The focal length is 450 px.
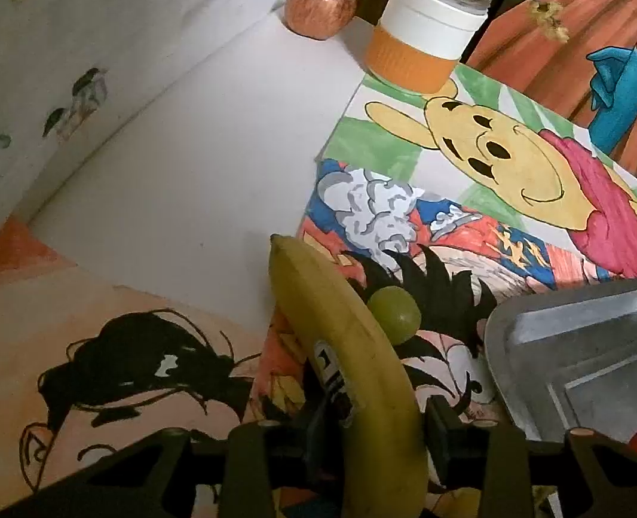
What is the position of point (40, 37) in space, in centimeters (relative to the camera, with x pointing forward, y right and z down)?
(11.6, -9.8, -7.7)

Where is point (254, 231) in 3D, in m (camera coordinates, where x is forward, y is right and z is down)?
(0.219, -0.032, -0.014)

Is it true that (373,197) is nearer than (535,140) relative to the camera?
Yes

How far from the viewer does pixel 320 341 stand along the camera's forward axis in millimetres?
151

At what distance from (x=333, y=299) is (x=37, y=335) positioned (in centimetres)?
11.9

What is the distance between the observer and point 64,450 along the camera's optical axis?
5.12 inches

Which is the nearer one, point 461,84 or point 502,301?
point 502,301

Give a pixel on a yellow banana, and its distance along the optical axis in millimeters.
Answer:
(349,374), 138 millimeters

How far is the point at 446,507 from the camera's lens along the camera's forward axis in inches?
5.85

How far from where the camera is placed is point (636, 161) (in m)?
0.64

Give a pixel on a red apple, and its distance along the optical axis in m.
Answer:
(320, 7), 0.350 m

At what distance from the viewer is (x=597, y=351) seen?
0.23 metres

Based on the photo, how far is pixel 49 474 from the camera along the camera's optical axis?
0.12 m

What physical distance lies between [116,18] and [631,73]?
2.361ft

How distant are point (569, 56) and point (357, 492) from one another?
69.7cm

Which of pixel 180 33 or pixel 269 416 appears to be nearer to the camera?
pixel 269 416

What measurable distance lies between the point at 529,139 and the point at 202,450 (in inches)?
15.84

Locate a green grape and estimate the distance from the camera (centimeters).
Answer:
(395, 314), 18.9 centimeters

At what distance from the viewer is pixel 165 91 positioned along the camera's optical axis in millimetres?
265

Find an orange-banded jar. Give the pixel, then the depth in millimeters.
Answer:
(423, 33), 320 millimeters

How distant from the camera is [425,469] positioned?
0.404 feet
